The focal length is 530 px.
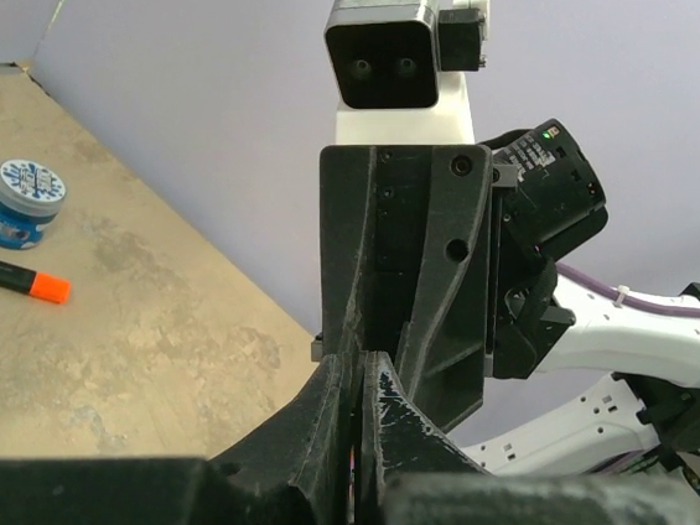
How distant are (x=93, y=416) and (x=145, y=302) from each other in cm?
16.6

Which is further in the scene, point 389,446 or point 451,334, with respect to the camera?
point 451,334

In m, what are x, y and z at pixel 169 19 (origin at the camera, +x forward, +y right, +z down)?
(0.752, -0.247, -0.334)

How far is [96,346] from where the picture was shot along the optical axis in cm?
55.3

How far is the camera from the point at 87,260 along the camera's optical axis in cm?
62.0

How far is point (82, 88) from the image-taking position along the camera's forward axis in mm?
824

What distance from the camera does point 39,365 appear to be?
499 millimetres

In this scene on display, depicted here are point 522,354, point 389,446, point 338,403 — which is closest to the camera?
point 389,446

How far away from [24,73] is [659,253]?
2.982 ft

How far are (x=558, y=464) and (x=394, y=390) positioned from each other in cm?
44.3

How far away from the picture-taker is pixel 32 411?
466 mm

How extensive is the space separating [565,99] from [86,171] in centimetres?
62.6

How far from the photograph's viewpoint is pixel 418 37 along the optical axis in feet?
0.646

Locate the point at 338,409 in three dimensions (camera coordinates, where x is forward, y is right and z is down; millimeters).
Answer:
(101, -2, 28)

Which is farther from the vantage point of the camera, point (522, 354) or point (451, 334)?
point (522, 354)

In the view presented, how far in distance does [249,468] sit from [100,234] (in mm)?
662

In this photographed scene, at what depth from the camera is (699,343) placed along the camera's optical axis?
383 mm

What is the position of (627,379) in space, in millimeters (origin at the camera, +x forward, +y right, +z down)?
(477, 260, 109)

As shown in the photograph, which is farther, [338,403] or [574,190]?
[574,190]

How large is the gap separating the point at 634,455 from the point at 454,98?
0.415 meters

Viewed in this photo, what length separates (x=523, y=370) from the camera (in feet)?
1.039

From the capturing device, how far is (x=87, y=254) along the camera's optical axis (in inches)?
24.73

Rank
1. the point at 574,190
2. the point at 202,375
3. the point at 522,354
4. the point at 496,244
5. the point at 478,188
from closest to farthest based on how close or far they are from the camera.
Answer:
the point at 478,188, the point at 496,244, the point at 574,190, the point at 522,354, the point at 202,375
